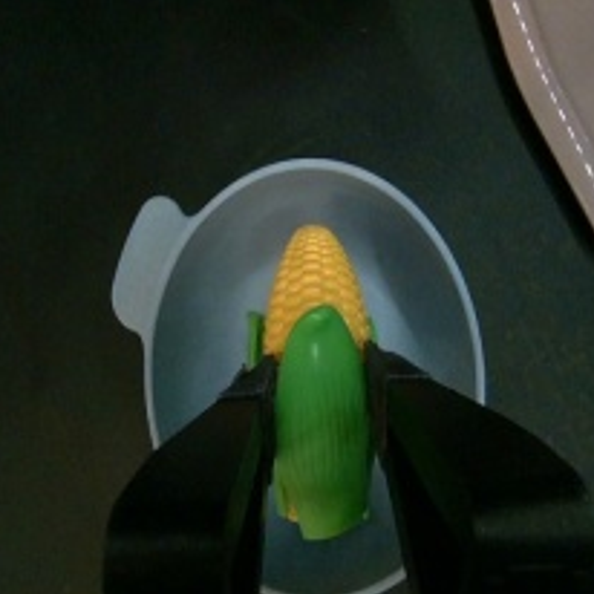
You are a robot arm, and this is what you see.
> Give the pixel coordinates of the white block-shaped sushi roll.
White block-shaped sushi roll not found
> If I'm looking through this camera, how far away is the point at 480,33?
Roughly 8.1 inches
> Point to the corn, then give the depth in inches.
321,356, 4.8 inches
